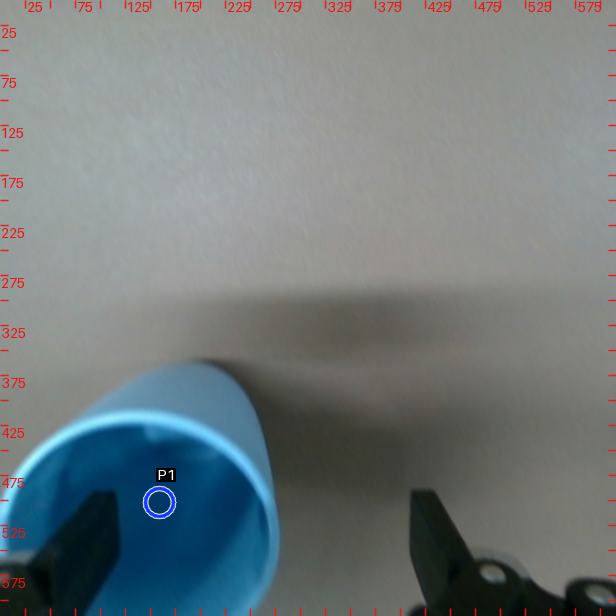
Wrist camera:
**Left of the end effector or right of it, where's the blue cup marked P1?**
It's left for the blue cup marked P1.

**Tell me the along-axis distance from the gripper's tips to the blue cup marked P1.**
The blue cup marked P1 is 3.9 cm ahead.

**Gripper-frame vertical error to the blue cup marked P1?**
1.9 cm down in the tool frame.

